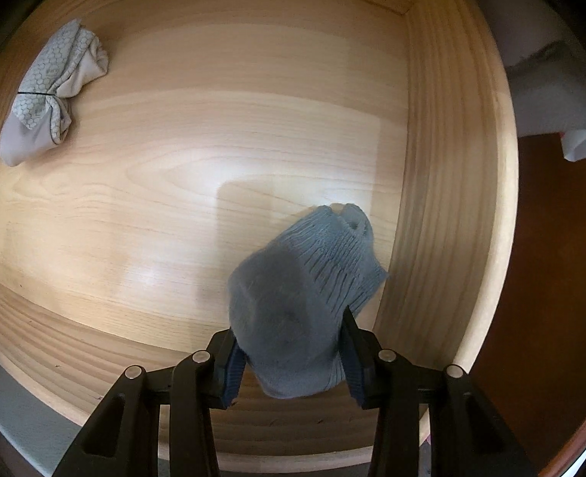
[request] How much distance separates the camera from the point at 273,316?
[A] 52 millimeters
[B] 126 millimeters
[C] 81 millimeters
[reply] [C]
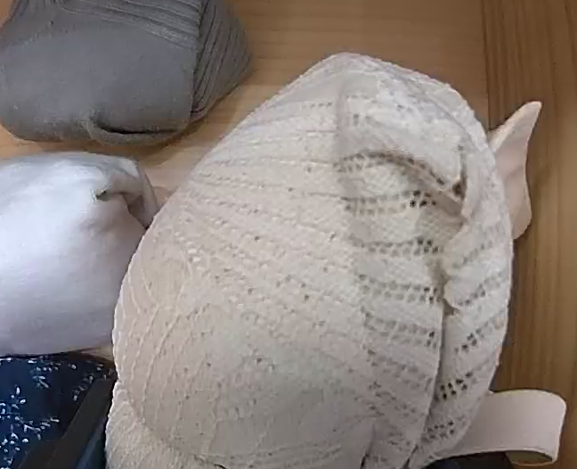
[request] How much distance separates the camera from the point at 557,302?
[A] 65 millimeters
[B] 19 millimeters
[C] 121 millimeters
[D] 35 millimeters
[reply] [C]
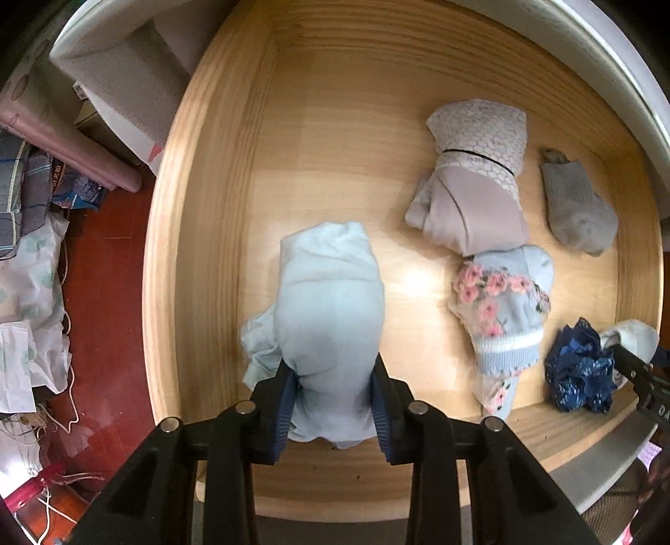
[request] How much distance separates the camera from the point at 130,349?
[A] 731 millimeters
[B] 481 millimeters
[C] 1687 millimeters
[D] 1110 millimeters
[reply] [B]
